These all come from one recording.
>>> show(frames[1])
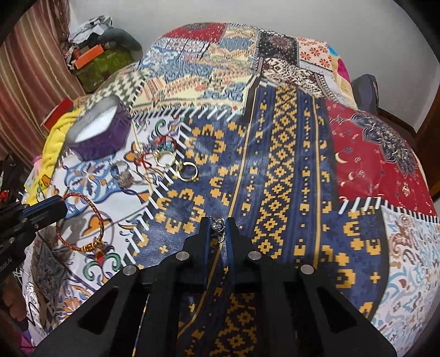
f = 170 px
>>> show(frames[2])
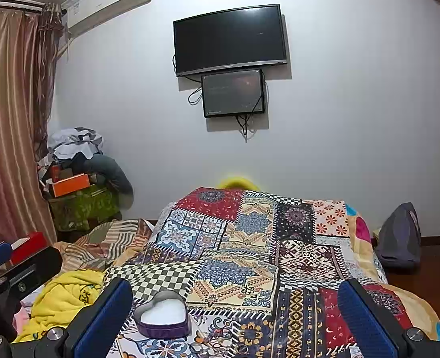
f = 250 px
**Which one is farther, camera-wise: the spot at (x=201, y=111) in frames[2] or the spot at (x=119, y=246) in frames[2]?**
spot at (x=201, y=111) in frames[2]

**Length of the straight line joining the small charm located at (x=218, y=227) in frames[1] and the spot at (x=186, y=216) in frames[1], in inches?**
1.1

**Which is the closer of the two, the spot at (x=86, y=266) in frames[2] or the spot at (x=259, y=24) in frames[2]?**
spot at (x=86, y=266) in frames[2]

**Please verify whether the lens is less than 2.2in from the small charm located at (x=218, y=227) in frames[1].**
No

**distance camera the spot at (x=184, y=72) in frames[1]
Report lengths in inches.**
8.5

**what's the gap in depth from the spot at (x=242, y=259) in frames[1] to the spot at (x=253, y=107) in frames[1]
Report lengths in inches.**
3.4

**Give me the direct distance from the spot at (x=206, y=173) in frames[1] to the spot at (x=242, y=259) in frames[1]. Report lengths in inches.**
3.8

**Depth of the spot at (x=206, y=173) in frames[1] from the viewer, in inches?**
6.3

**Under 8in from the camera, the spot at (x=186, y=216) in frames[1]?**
Yes

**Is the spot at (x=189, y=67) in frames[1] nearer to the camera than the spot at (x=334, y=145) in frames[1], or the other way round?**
spot at (x=334, y=145) in frames[1]

